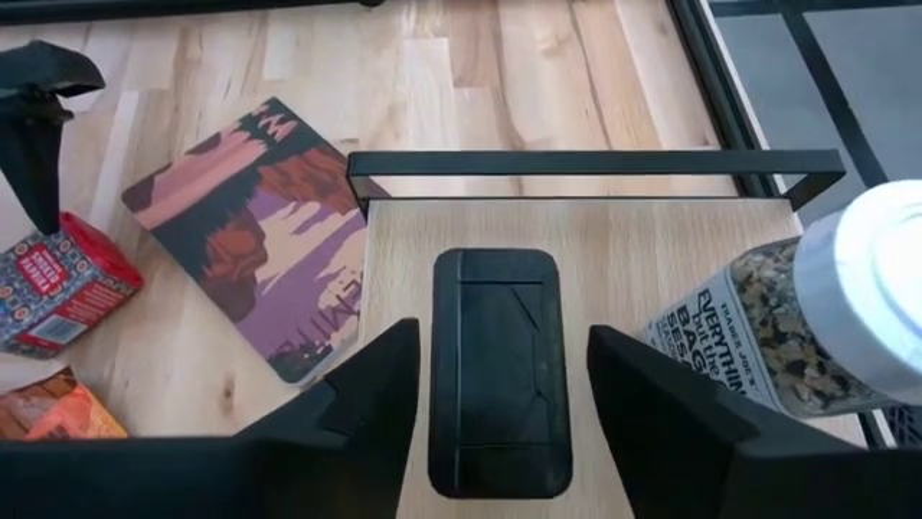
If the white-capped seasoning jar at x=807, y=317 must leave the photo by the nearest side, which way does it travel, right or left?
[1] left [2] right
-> [2]
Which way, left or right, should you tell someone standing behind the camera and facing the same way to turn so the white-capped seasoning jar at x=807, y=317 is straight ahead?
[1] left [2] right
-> [2]
